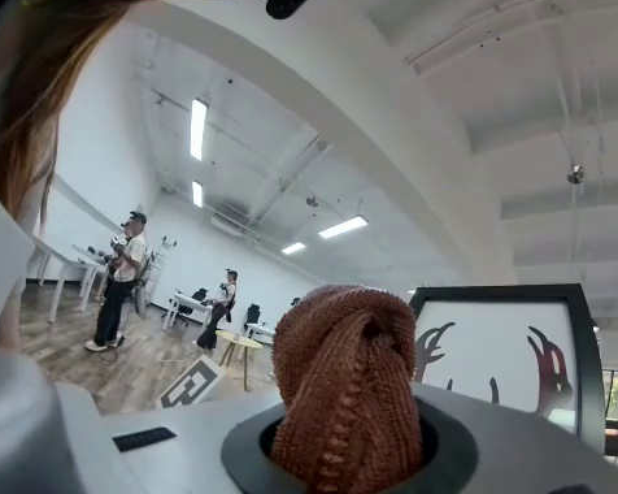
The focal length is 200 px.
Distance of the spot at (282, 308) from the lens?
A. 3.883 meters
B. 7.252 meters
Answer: B
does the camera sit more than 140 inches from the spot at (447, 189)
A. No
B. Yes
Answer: A
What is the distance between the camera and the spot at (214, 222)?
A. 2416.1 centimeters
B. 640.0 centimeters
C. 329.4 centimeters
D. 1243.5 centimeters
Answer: B
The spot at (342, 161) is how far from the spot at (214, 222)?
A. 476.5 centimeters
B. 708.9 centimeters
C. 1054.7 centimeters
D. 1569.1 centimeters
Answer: A
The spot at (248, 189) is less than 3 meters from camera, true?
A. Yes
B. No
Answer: B
